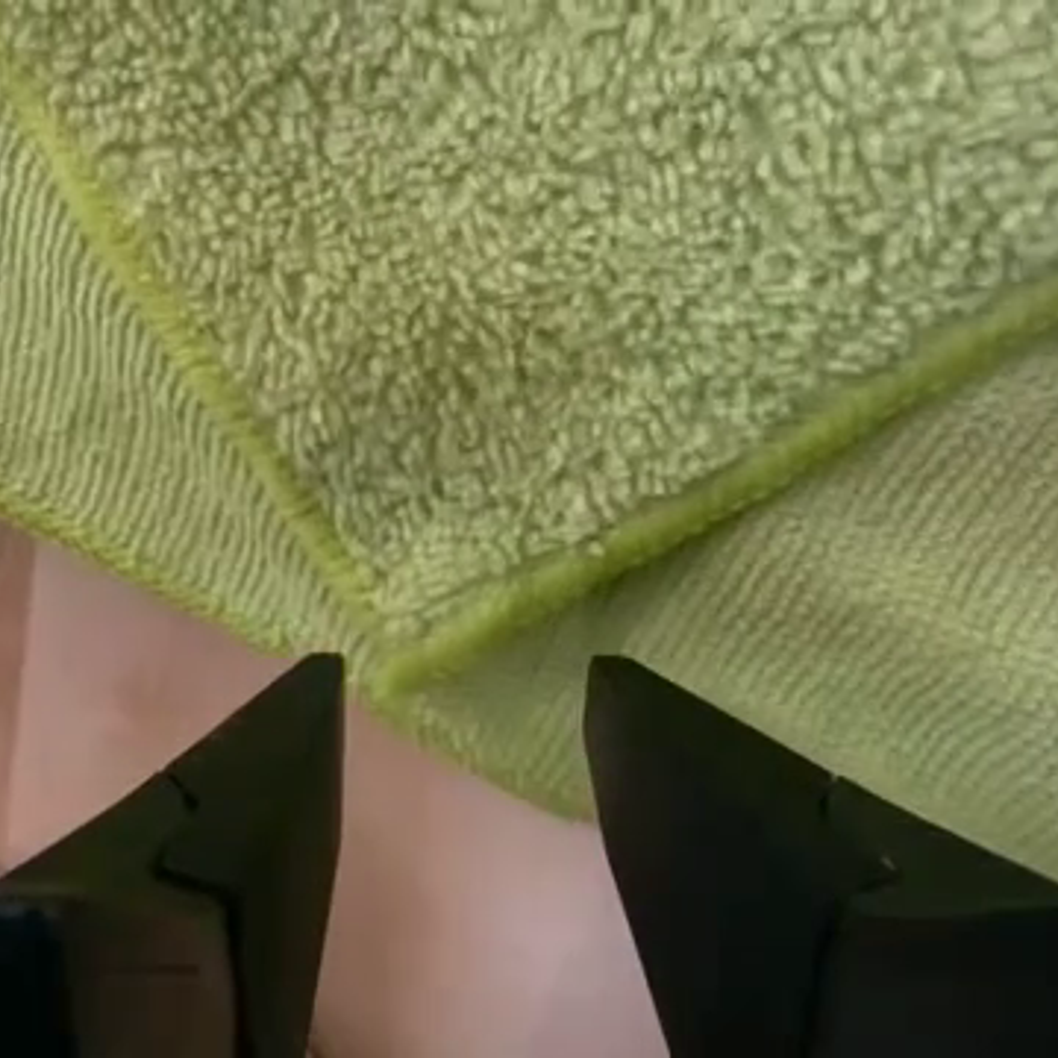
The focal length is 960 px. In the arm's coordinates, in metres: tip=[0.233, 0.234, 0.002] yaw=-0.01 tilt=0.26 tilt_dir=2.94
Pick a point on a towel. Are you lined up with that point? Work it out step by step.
Towel: at (365, 307)
Going straight down, the gripper lands at: (496, 671)
Gap right in the picture ≈ -0.014 m
Gap up in the picture ≈ 0.044 m
Picture right, in the arm's axes = (cos(yaw), sin(yaw)) = (cos(-0.01), sin(-0.01)) = (1.000, -0.010)
Picture up, in the arm's axes = (-sin(yaw), cos(yaw)) = (0.010, 1.000)
Move = gap right * picture right + gap up * picture up = -0.014 * (1.000, -0.010) + 0.044 * (0.010, 1.000) = (-0.014, 0.044) m
Target = tip + move = (0.233, 0.234) + (-0.014, 0.044) = (0.219, 0.278) m
Distance to move = sqrt((-0.014)^2 + 0.044^2) = 0.046 m
Lined up (within 0.02 m)? 0.046 >= 0.02, so no
